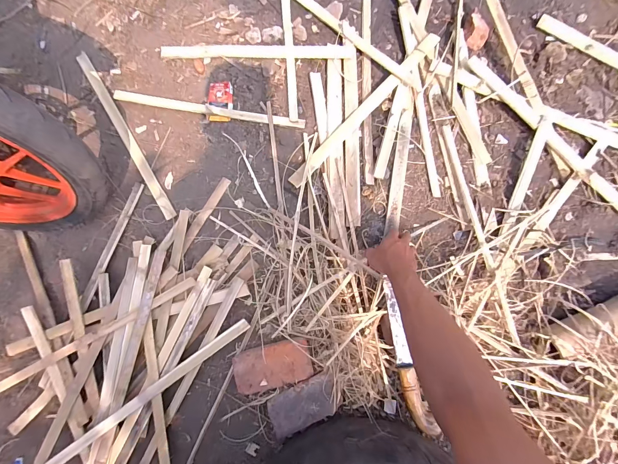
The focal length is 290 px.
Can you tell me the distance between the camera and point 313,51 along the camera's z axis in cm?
79.1

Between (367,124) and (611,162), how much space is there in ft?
1.964

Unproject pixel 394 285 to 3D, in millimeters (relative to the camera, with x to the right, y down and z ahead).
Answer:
(146, 92, 502)

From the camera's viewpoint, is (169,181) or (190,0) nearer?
(169,181)

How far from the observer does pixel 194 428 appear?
2.232 feet

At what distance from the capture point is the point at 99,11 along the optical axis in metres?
0.857

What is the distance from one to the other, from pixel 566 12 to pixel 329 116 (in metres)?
0.713

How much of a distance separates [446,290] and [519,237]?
8.12 inches

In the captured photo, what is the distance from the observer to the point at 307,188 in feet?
2.356

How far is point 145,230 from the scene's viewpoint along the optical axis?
752 millimetres

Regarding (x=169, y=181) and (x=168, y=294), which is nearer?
(x=168, y=294)

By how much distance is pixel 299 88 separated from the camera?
2.582 ft

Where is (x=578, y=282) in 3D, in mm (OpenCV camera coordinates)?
(625, 118, 680)

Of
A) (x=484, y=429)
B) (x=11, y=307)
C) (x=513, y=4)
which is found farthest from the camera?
(x=513, y=4)

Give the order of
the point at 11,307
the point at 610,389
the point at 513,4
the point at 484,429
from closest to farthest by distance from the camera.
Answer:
the point at 484,429
the point at 610,389
the point at 11,307
the point at 513,4

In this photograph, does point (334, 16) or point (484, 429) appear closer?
point (484, 429)

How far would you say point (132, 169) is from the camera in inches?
30.76

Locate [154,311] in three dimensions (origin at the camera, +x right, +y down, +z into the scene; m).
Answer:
(-0.362, 0.186, 0.688)

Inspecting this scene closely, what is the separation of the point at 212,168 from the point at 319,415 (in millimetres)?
640

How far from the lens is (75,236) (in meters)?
0.760

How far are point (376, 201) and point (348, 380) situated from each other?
41.5 cm

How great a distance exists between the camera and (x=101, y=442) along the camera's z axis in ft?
2.110

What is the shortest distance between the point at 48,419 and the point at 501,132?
1299 millimetres
